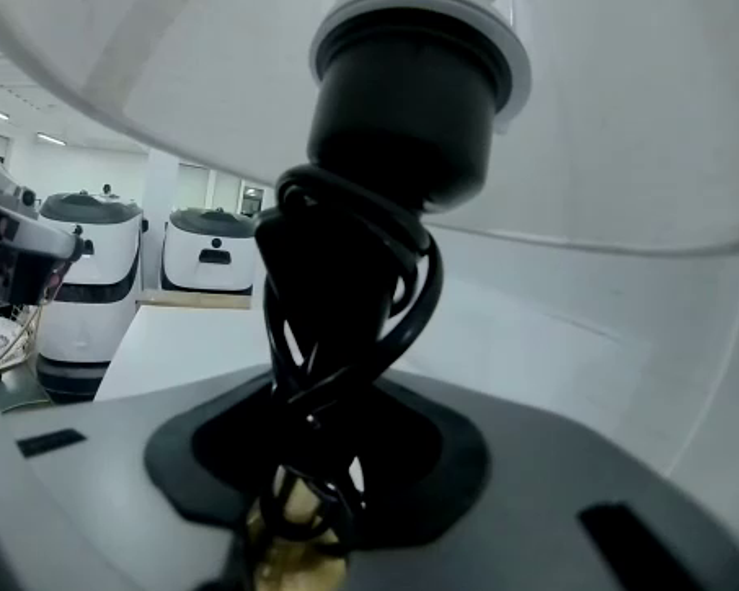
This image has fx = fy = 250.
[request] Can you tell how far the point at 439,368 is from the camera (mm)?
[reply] 524
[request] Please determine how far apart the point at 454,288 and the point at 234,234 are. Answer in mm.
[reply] 1089
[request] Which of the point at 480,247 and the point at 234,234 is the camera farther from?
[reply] point at 234,234
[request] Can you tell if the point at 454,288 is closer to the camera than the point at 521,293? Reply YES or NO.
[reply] NO
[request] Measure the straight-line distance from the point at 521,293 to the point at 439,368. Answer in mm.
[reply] 228
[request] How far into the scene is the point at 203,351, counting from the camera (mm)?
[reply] 514
